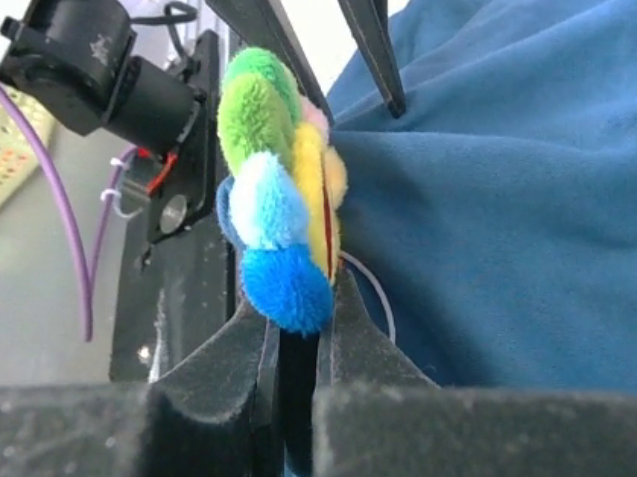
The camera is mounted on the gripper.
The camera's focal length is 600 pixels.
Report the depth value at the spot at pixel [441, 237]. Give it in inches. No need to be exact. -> 8
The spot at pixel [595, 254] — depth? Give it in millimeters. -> 185
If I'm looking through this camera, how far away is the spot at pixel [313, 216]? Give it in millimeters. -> 106
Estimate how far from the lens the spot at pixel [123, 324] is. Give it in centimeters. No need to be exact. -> 44
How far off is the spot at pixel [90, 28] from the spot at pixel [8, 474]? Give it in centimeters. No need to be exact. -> 41
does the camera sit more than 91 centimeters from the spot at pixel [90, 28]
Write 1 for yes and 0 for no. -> 0
